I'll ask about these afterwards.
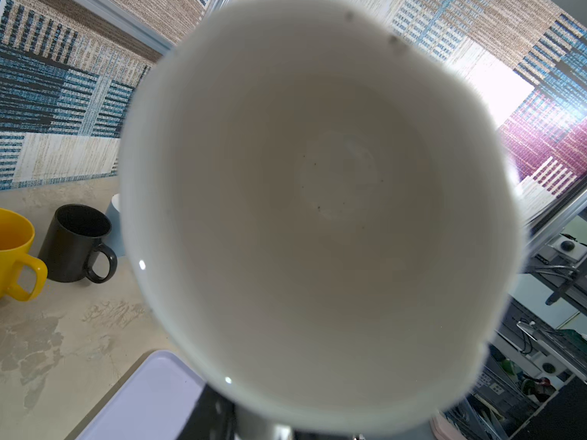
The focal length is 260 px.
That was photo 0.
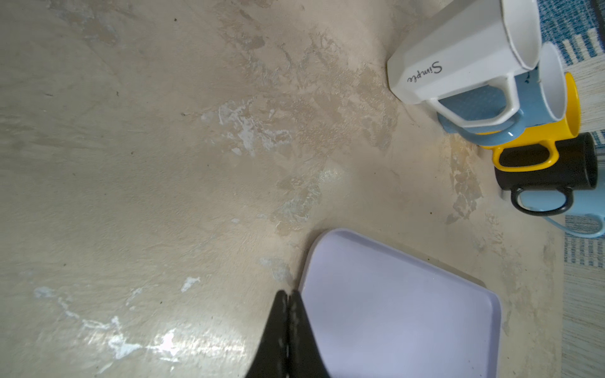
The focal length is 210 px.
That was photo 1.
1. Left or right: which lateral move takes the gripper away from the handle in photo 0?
right
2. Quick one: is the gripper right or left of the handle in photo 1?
left
